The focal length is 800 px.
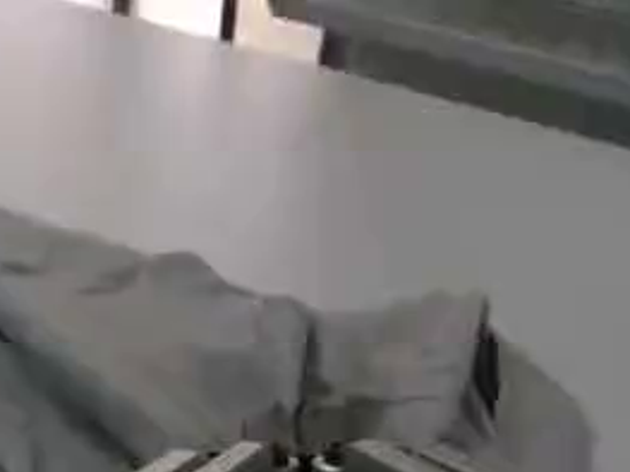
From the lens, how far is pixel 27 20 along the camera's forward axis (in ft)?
2.223

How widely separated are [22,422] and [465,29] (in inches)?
40.60

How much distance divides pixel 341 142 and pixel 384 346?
23.6 centimetres

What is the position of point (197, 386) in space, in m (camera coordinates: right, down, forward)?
(-0.041, 0.053, 0.275)

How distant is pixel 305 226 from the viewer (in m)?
0.408

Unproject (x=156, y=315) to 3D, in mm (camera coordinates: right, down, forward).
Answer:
(-64, 32, 317)

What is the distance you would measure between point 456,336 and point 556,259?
0.130 metres

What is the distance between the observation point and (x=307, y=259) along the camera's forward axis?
0.377 metres

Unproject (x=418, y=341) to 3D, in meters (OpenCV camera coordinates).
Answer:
(0.040, 0.041, 0.311)

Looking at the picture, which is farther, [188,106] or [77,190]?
[188,106]

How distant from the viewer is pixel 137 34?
0.688m

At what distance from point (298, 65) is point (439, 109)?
0.415 ft

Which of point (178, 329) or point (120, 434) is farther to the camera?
point (178, 329)

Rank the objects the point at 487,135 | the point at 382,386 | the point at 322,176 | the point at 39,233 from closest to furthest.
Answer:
1. the point at 382,386
2. the point at 39,233
3. the point at 322,176
4. the point at 487,135

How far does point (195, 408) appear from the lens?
0.848ft

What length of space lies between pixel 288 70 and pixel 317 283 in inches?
13.07

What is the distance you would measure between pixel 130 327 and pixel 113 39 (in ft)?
1.386

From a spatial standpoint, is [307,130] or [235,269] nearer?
[235,269]

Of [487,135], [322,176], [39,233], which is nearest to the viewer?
[39,233]

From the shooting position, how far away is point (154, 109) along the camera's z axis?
20.78 inches

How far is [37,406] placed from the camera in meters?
0.259

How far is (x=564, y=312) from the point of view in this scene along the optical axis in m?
0.369

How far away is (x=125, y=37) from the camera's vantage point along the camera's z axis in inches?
26.59
